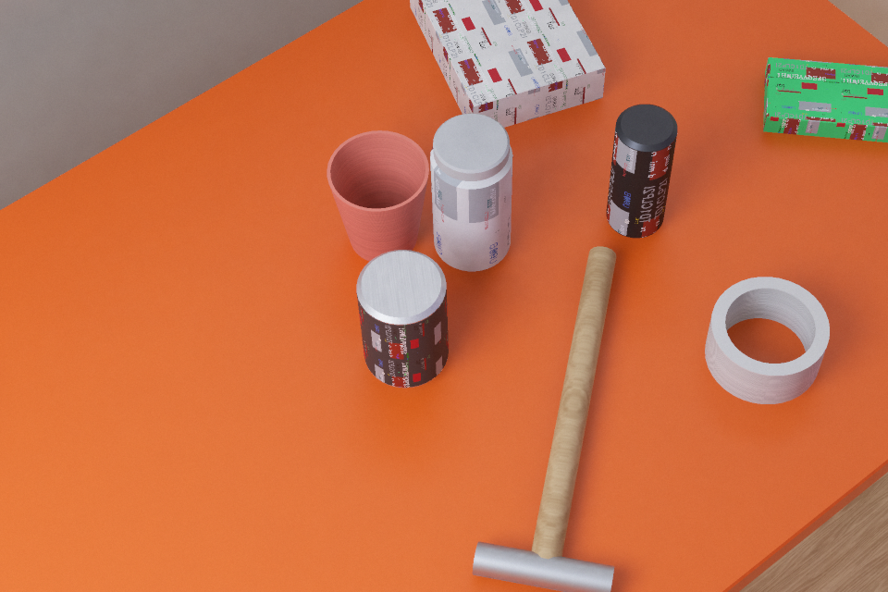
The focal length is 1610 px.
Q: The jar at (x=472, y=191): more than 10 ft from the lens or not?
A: No.
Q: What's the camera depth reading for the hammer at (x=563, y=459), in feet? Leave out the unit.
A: 4.3
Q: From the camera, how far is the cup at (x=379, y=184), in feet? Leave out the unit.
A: 4.8
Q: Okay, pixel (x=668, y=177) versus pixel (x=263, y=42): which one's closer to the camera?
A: pixel (x=668, y=177)
